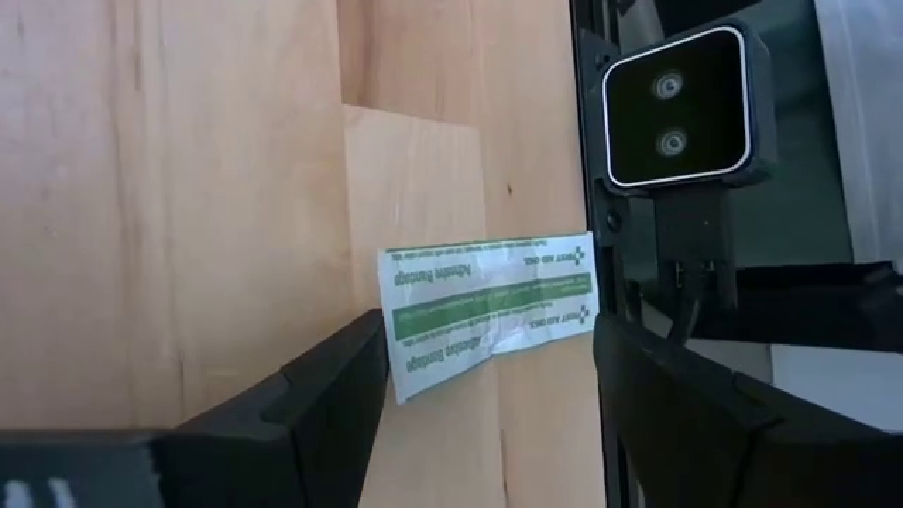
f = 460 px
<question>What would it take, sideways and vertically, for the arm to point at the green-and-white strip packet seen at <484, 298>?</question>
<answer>0.2cm left, 0.2cm up</answer>
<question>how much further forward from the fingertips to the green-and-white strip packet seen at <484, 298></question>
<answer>1.8cm</answer>
